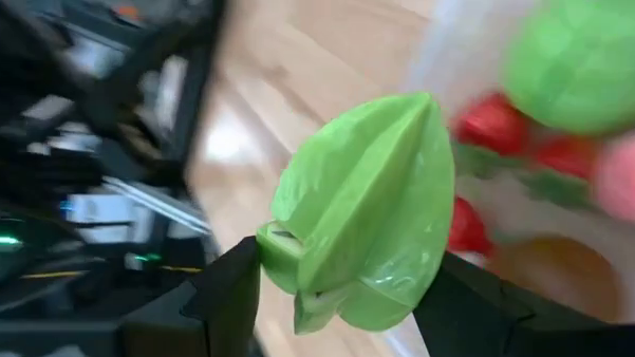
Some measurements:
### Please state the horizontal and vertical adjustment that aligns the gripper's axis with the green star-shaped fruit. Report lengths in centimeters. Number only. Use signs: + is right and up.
[0.6, 2.1]

